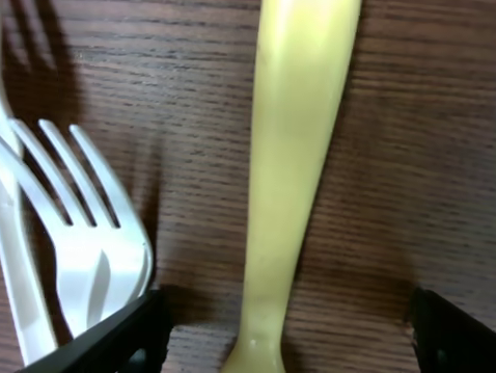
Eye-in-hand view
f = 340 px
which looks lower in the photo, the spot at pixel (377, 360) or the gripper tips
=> the spot at pixel (377, 360)
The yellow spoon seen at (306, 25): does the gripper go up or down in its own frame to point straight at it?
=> up
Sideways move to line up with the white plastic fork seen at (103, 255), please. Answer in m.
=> left by 0.051
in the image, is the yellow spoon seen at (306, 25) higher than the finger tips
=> yes
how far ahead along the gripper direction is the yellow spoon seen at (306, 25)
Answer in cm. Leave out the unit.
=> 1.6
